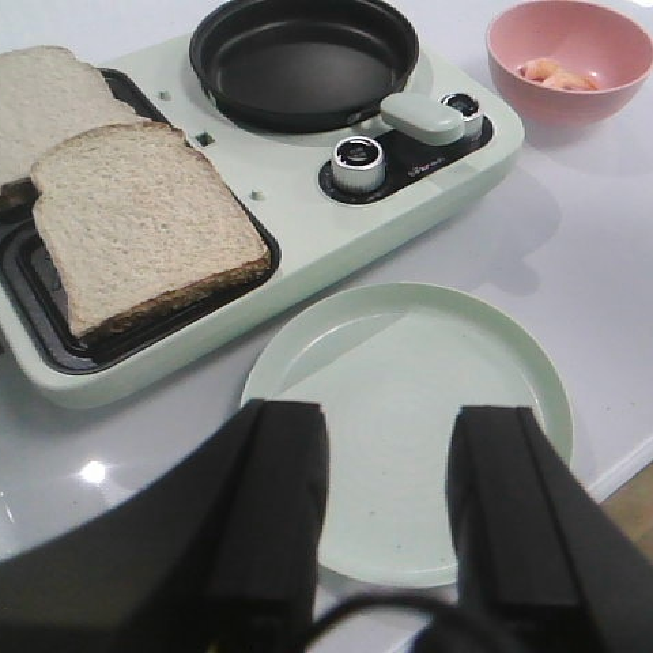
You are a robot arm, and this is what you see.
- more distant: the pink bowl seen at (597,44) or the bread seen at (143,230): pink bowl
